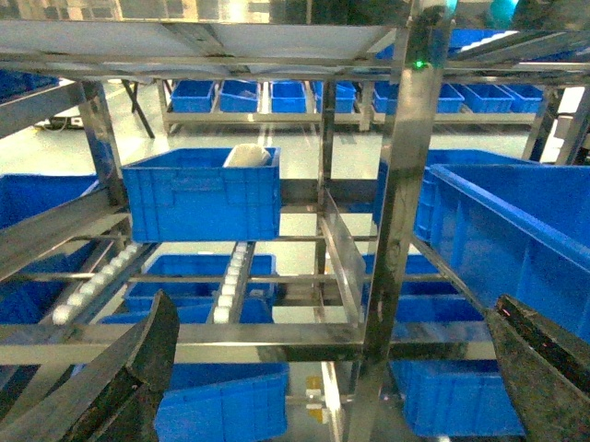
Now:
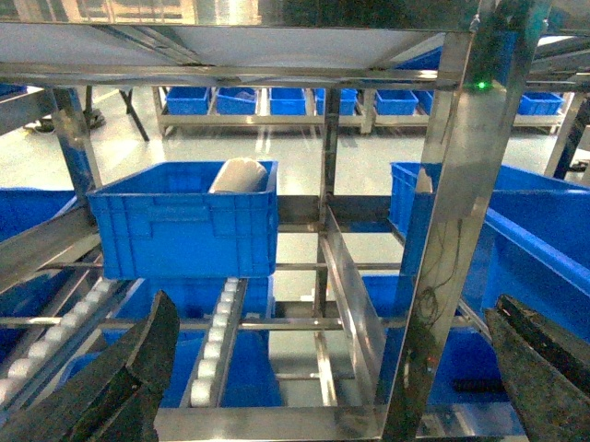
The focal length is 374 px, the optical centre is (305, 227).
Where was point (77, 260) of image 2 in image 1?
[102, 233]
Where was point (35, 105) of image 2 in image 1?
[67, 96]
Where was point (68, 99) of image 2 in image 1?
[95, 91]
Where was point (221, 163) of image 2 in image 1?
[229, 149]
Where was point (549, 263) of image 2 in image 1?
[493, 208]
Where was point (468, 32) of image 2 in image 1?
[406, 27]
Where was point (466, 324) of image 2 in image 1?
[443, 280]
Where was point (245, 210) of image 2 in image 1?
[254, 181]
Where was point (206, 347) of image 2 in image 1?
[224, 287]
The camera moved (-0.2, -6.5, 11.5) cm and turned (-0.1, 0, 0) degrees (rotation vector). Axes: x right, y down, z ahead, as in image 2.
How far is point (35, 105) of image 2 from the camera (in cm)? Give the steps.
In image 1: (67, 96)
Lens distortion: small
Without the rotation = (67, 96) rotated by (0.1, 0, 0) degrees = (67, 95)
Parallax in x = 67 - 35 = 32 px
Pixels from centre = 67 - 305 = -238 px
Depth = (focal length * move right - pixels from centre * move ahead) / parallax = (374 * (-0.2) - (-238) * 11.5) / 32 = (-74.8 - (-2737)) / 32 = 2662.2 / 32 = 83.2 cm
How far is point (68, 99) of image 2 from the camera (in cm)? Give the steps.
In image 1: (95, 91)
Lens distortion: small
Without the rotation = (95, 91) rotated by (0.1, 0, 0) degrees = (95, 90)
Parallax in x = 95 - 68 = 27 px
Pixels from centre = 95 - 305 = -210 px
Depth = (focal length * move right - pixels from centre * move ahead) / parallax = (374 * (-0.2) - (-210) * 11.5) / 27 = (-74.8 - (-2415)) / 27 = 2340.2 / 27 = 86.7 cm
